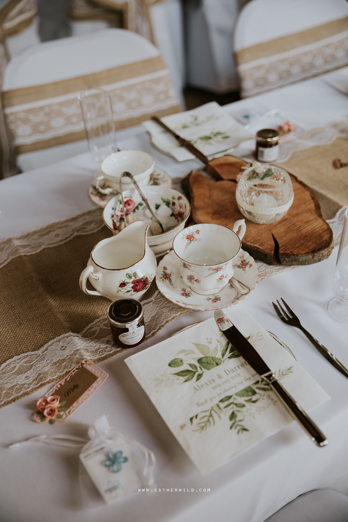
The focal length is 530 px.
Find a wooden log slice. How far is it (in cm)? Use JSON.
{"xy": [271, 237], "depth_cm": 75.6}
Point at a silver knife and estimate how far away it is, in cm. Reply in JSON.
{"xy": [268, 375], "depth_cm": 57.7}
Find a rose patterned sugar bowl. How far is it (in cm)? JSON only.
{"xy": [161, 208], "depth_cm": 80.6}
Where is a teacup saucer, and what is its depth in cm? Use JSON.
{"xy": [197, 300], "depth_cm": 67.7}
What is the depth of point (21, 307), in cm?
72.4
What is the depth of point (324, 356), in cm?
61.9
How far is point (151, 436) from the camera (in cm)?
56.3
